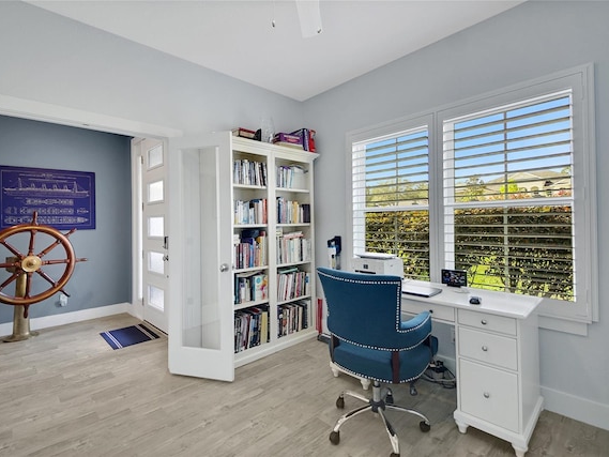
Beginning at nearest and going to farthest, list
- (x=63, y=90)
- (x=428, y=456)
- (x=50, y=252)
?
(x=428, y=456)
(x=63, y=90)
(x=50, y=252)

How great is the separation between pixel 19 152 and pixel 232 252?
10.1ft

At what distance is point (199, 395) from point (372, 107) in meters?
2.90

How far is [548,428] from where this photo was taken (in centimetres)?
176

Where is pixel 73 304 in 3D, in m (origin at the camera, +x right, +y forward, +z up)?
(-2.92, 3.96, -0.96)

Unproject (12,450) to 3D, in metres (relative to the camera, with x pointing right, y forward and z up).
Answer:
(-1.63, 1.77, -1.24)

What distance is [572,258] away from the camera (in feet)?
6.04

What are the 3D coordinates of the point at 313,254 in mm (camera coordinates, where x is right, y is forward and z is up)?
(102, 3370, -286)

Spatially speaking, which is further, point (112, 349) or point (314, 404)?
point (112, 349)

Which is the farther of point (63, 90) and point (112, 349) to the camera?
point (112, 349)

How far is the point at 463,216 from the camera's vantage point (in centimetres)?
233

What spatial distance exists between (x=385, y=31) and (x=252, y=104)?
153 centimetres

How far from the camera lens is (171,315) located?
2.62 metres

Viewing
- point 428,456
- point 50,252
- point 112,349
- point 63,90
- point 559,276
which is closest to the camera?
point 428,456

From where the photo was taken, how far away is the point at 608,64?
1.70 m

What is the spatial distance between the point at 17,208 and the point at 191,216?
8.11ft

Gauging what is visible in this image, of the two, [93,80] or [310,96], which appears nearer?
[93,80]

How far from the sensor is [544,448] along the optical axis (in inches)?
63.2

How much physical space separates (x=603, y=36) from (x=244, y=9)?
2.27m

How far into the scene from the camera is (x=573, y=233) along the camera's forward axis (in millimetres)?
1831

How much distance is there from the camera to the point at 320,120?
3.45 meters

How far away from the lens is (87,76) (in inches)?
92.7

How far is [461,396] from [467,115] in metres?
1.97
